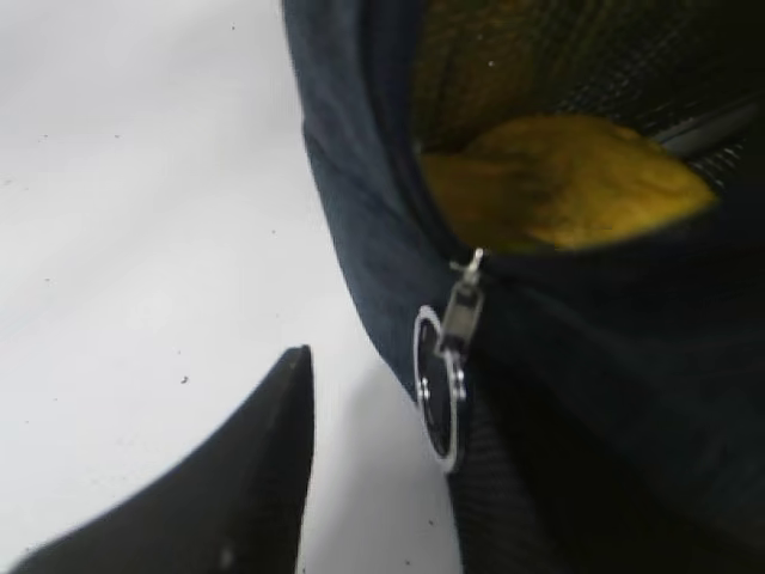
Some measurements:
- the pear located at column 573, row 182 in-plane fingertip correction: 1.8 in right, then 1.4 in up
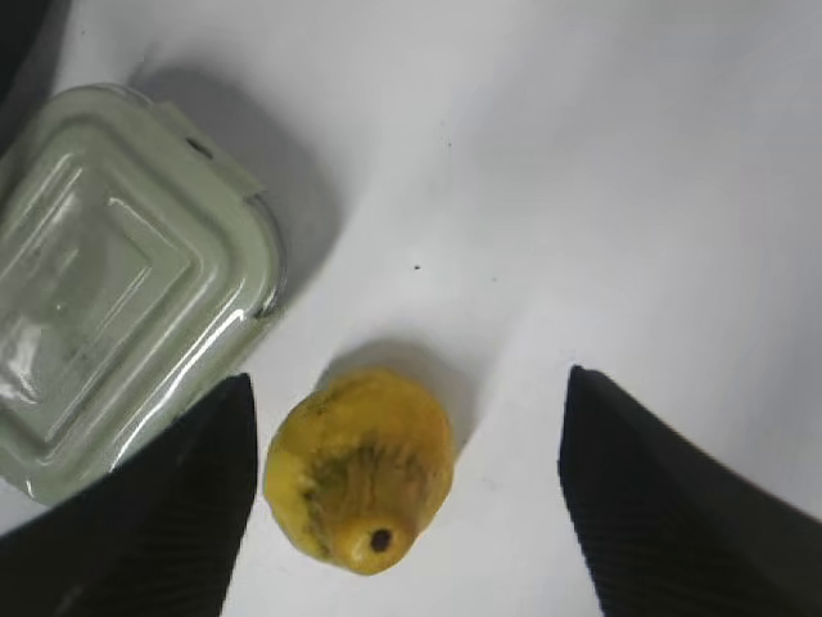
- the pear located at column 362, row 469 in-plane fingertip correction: 0.5 in left, then 2.6 in down
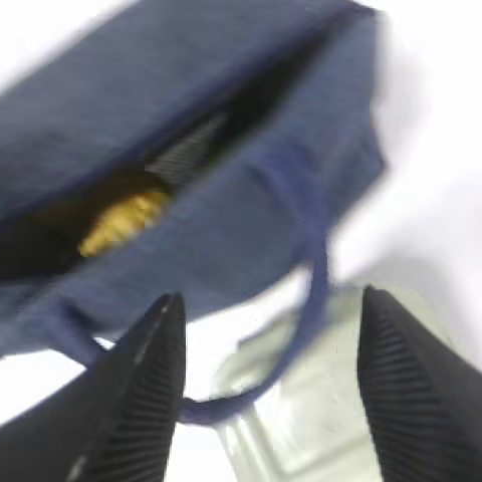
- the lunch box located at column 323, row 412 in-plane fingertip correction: 1.2 in right, then 5.6 in down
